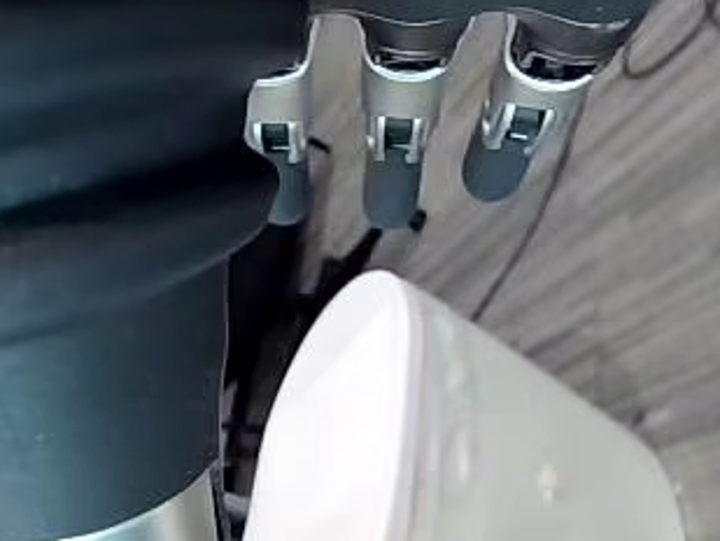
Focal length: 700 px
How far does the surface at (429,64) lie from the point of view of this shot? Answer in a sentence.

It's roughly 6.2 in from the lens.

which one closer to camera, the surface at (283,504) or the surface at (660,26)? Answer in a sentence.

The nearer one is the surface at (283,504).

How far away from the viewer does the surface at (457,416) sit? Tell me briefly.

Looks like 25.4 in.

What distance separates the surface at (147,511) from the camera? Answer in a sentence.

The depth is 2.3 in.

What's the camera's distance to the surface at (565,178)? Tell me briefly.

Maybe 49.8 in.

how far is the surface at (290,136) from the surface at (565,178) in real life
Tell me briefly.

Somewhere around 46.0 in.

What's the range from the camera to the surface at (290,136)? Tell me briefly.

Around 6.1 in.

